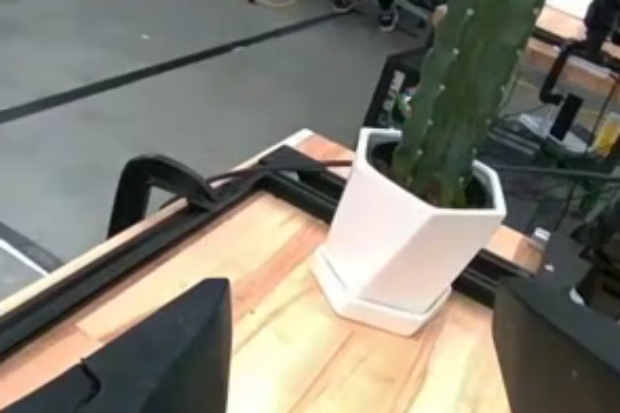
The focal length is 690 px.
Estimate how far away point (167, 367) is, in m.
0.073
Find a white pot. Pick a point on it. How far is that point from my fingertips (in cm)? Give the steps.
Where the fingertips would meet: at (375, 311), depth ≈ 11.0 cm
White pot: at (399, 249), depth ≈ 55.7 cm
Ahead = object depth − fingertip depth = 55.7 − 11.0 = 44.7 cm
Right of the fingertips ≈ 6.1 cm
Down from the fingertips ≈ 2.8 cm
Distance = √(ahead² + right² + down²) = √(44.7² + 6.1² + 2.8²) = 45.2 cm
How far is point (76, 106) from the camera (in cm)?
265.1
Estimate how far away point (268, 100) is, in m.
3.219
